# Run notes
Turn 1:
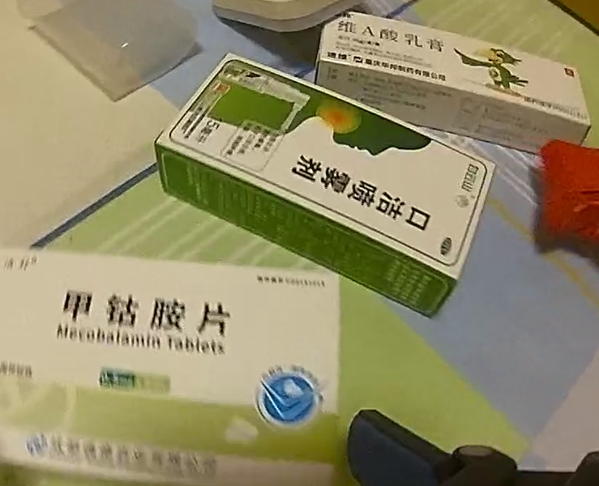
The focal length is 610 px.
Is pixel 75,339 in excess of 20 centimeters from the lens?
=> No.
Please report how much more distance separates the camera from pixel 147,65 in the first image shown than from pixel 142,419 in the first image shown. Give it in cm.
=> Pixel 147,65 in the first image shown is farther by 10.0 centimeters.
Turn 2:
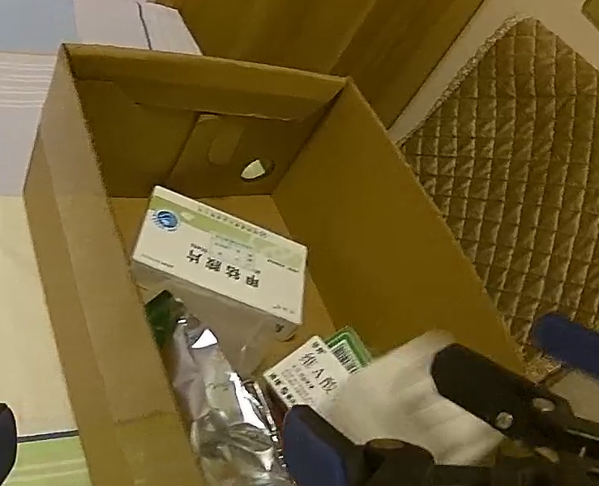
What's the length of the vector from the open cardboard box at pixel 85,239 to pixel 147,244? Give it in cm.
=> Straight line: 10.8 centimeters.
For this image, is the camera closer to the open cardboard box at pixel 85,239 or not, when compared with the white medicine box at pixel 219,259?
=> Yes.
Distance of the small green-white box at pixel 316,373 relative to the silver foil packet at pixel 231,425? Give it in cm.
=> Best guess: 7.7 centimeters.
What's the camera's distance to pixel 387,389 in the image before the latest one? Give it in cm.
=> Looks like 20.0 centimeters.
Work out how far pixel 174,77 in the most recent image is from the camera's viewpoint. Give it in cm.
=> 35.0 centimeters.
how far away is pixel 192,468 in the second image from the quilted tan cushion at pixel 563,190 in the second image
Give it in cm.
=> Estimated: 67.3 centimeters.
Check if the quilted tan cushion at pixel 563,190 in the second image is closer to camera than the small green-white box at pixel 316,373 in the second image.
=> No.
